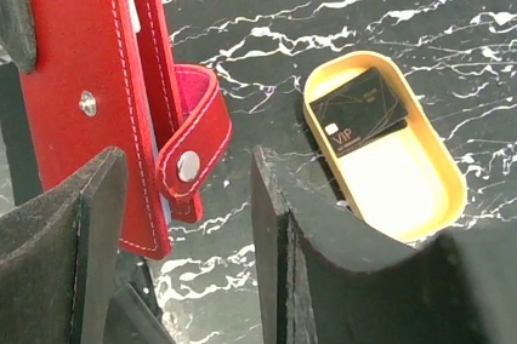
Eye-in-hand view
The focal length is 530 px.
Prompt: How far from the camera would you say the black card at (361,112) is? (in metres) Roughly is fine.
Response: About 0.53 metres

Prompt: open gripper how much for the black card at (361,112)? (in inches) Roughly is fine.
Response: About 3 inches

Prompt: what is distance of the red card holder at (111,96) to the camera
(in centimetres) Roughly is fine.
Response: About 17 centimetres

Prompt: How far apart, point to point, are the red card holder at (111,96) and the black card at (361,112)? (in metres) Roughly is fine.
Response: About 0.41 metres

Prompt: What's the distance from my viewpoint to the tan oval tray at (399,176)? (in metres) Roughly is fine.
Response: About 0.53 metres

